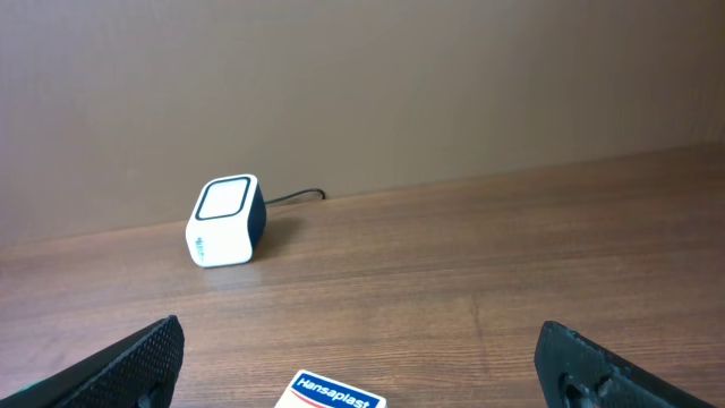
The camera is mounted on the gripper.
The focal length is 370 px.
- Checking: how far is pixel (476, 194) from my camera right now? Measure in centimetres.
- Approx. 56.2 cm
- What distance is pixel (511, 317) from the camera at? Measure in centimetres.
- Approx. 33.0 cm
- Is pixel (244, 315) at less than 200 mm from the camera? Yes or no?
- No
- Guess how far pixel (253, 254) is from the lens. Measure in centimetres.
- Approx. 52.2 cm
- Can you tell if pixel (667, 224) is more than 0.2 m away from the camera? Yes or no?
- Yes
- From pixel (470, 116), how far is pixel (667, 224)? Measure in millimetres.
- Approx. 289 mm
